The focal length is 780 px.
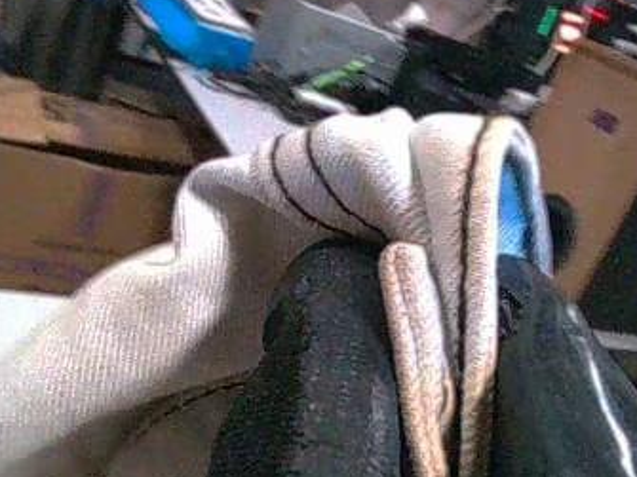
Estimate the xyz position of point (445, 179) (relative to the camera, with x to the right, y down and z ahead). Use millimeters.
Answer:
(14, -6, 82)

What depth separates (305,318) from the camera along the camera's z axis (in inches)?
2.81

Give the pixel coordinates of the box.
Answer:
(10, 187)

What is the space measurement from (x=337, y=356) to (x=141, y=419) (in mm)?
53

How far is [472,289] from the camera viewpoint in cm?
7.2

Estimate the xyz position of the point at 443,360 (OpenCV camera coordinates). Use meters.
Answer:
(0.011, 0.011, 0.069)

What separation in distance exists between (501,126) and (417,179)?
0.037 ft

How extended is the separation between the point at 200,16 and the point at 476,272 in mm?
1279

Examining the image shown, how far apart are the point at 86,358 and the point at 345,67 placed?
4.223 ft

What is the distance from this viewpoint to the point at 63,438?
0.351 ft

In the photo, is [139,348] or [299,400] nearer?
[299,400]

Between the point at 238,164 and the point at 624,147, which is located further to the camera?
the point at 624,147

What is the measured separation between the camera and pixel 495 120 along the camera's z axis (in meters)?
0.087

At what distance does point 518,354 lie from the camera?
6.7cm

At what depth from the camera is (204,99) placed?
1167mm

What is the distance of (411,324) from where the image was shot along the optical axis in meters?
0.070

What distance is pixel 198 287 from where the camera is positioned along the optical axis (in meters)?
0.104

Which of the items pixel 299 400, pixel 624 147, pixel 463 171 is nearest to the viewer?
pixel 299 400
